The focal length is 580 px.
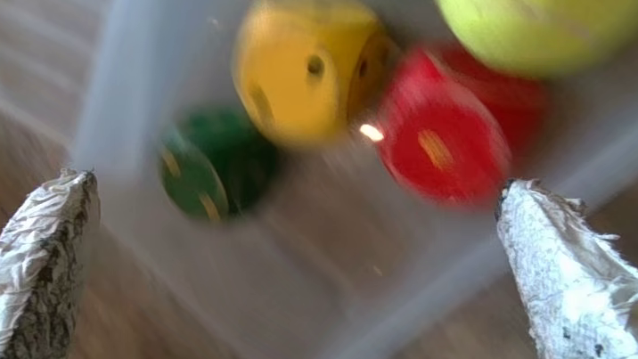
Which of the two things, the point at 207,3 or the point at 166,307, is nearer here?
the point at 207,3

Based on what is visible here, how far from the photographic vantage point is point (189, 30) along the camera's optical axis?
334mm

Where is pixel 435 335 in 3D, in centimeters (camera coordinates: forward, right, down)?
(32.8, 6.5, 8.9)

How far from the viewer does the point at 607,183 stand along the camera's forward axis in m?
0.254

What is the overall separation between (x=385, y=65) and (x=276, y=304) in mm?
191

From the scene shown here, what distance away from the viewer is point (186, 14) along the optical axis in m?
0.332

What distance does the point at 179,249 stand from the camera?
418mm

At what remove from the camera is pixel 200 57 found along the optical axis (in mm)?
337

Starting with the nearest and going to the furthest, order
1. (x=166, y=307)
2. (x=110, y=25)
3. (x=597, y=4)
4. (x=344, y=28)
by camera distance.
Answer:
(x=597, y=4) < (x=344, y=28) < (x=110, y=25) < (x=166, y=307)

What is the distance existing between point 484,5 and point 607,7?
0.113 feet

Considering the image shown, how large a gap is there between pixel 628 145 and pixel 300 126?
0.131m

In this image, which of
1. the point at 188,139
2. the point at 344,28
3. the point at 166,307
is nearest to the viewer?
the point at 344,28

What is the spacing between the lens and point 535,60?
0.648 ft

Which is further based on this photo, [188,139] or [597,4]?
[188,139]

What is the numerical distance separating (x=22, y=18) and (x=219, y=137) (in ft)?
0.748

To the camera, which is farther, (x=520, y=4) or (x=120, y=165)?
(x=120, y=165)

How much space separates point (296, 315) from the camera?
0.381 metres

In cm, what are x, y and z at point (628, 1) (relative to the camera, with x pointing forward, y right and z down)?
(18.1, 8.8, -5.1)

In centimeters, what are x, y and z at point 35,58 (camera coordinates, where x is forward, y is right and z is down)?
(41.9, -21.5, -9.2)

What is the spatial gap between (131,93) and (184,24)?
0.233 feet

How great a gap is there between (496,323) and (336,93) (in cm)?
15.4

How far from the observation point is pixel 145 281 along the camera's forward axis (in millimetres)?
456

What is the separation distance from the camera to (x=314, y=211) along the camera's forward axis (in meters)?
0.337
